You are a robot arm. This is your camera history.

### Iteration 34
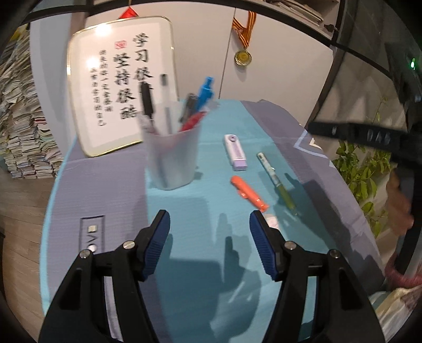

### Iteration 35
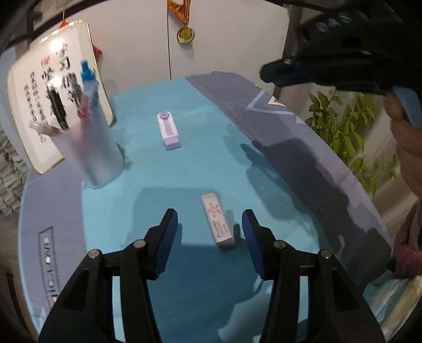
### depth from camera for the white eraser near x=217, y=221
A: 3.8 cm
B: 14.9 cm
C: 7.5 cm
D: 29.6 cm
B: 14.9 cm

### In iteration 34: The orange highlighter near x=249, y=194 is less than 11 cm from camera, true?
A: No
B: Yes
A: No

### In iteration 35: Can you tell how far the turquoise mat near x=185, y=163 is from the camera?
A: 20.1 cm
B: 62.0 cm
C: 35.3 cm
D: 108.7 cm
A: 20.1 cm

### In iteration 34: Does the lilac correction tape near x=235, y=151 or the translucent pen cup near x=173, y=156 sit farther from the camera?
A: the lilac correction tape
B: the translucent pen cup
A: the lilac correction tape

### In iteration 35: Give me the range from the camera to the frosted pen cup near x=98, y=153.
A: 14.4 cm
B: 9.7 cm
A: 14.4 cm

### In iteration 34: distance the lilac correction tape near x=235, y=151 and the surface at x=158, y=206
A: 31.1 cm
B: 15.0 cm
B: 15.0 cm

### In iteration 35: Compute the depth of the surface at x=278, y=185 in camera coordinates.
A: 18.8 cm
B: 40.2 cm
A: 18.8 cm

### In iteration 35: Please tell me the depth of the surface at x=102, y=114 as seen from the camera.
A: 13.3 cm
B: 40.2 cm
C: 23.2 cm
A: 13.3 cm

